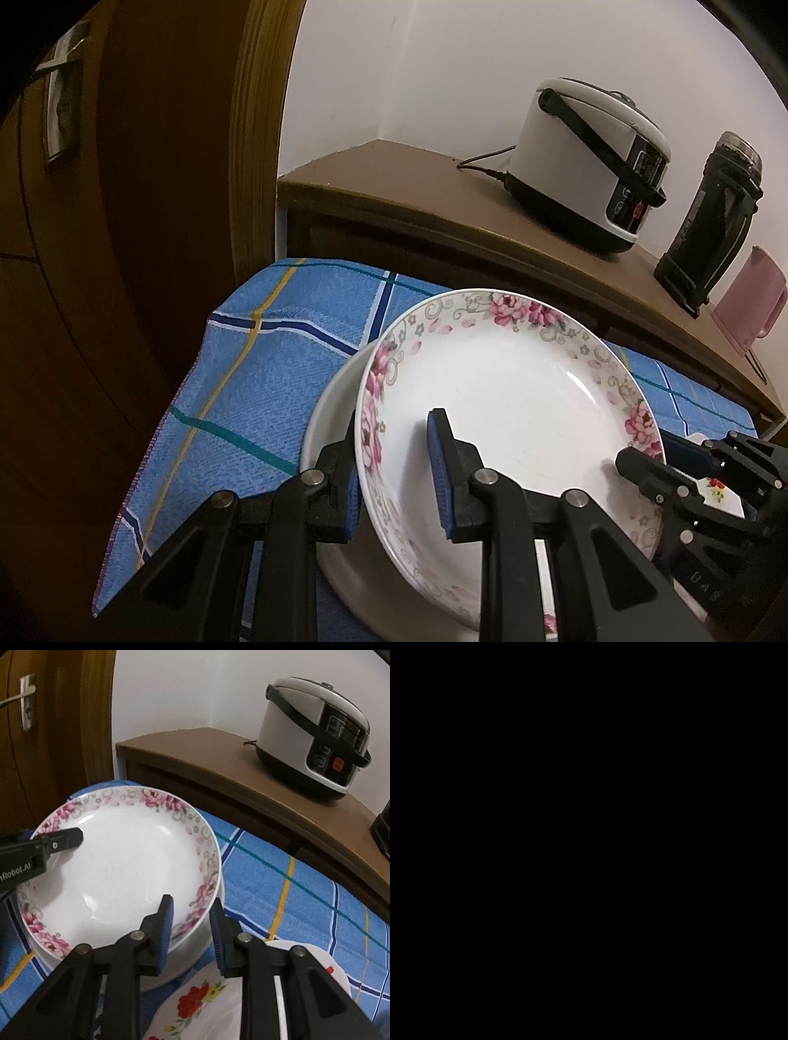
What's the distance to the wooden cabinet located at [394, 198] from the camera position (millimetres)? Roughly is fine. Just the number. 255
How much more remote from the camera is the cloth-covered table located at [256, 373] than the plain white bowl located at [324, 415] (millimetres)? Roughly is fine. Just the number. 20
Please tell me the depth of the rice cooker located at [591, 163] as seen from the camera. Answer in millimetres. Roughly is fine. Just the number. 234
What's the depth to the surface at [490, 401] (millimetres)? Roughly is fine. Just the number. 149
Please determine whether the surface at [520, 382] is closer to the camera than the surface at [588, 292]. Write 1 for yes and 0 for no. 1
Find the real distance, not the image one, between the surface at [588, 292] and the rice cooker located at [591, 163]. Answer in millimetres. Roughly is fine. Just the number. 143
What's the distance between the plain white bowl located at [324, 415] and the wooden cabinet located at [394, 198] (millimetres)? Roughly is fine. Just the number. 208
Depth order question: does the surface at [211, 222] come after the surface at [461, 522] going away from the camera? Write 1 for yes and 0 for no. 1
